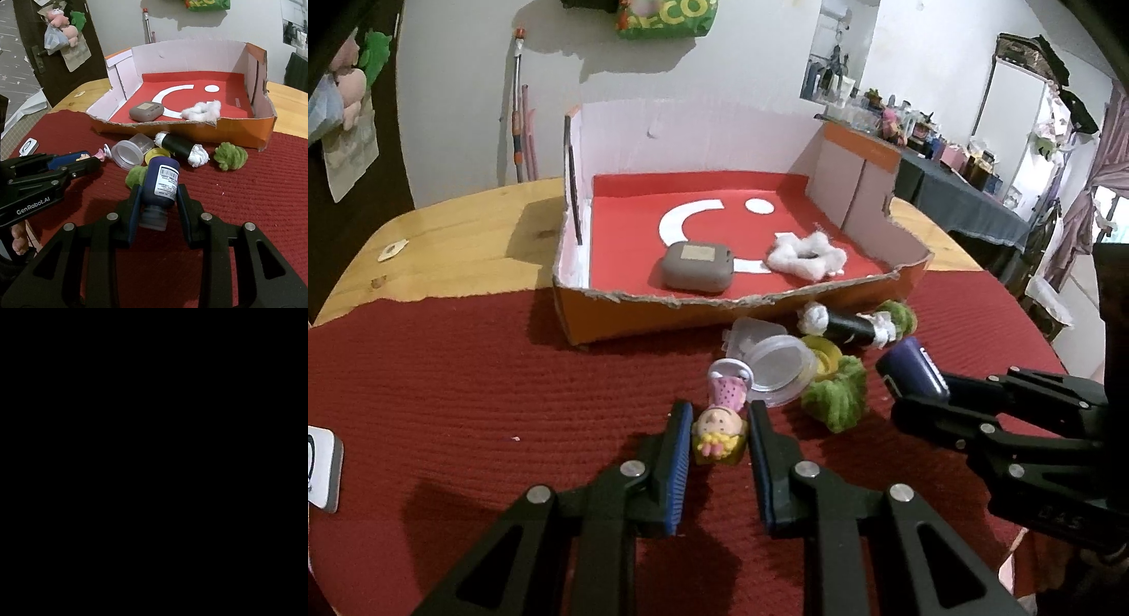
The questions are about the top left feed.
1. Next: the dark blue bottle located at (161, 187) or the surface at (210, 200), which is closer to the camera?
The dark blue bottle located at (161, 187).
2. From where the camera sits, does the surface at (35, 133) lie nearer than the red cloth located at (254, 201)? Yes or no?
No.
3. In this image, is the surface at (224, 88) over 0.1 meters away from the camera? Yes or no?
Yes.
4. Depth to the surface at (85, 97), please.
About 0.441 meters.
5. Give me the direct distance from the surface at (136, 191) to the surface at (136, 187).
About 0.006 meters.
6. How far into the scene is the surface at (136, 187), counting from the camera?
About 0.111 meters.
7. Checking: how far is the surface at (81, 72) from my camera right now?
About 1.122 meters.
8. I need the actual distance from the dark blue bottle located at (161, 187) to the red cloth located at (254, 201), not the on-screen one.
About 0.103 meters.
